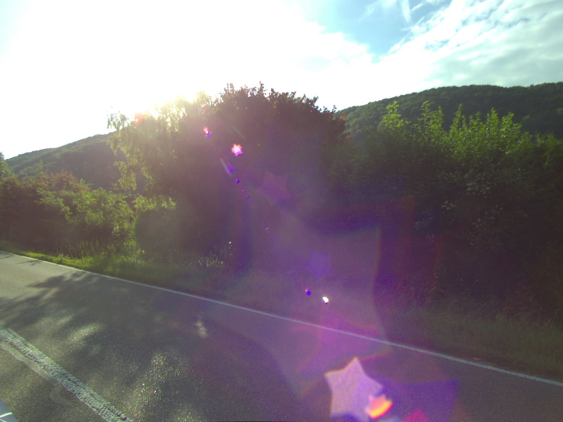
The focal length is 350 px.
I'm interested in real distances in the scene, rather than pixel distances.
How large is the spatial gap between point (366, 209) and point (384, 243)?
47.5 inches

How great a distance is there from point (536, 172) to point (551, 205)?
69cm

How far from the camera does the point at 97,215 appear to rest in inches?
809

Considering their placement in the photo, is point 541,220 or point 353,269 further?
point 353,269

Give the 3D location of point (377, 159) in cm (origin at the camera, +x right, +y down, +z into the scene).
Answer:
(254, -135, 963)

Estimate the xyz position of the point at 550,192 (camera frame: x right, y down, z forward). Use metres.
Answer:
(5.25, -0.36, 7.30)

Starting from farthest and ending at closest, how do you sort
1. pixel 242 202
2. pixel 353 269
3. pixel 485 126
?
pixel 242 202 → pixel 353 269 → pixel 485 126

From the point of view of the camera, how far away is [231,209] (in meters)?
11.5

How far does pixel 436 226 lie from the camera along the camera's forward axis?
8.52m

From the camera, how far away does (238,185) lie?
13.1 metres

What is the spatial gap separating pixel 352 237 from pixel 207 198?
4629 mm

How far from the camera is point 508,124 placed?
7.75 meters

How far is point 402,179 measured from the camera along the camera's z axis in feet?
27.3

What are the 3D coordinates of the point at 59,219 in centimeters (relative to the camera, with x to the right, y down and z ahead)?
(-1303, 47, 1972)

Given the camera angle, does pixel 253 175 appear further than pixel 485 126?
Yes

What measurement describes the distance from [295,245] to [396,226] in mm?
3403

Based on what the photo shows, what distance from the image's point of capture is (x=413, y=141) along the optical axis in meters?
8.64

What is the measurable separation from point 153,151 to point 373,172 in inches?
449

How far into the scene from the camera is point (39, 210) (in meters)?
20.1

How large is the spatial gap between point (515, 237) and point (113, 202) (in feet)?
61.6

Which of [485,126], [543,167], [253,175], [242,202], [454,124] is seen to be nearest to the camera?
[543,167]

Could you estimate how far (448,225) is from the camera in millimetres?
8577
